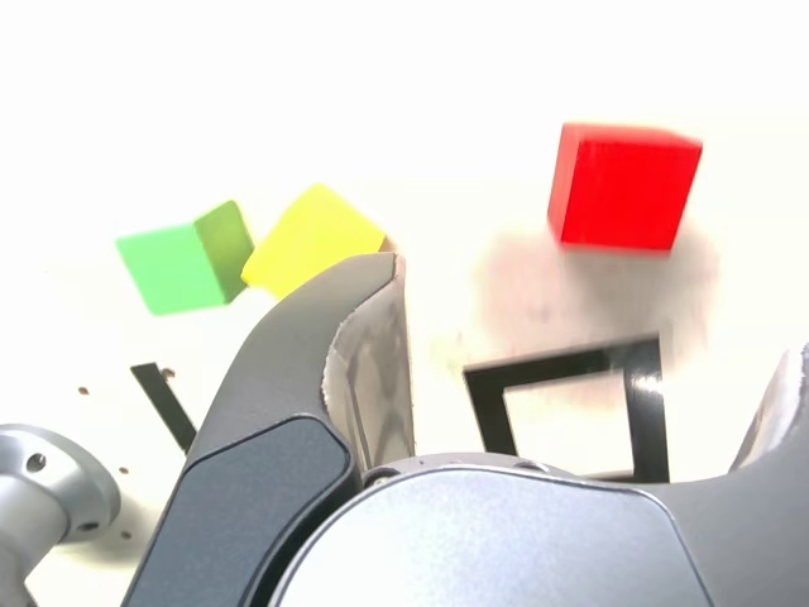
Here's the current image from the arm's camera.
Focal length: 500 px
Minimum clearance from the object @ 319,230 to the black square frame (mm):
86mm
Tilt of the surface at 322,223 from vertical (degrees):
30 degrees
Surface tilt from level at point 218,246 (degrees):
88 degrees
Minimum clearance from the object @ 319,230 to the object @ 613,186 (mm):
69mm
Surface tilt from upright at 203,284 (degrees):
88 degrees
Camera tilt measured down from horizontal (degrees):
62 degrees
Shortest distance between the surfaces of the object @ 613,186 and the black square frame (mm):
70mm
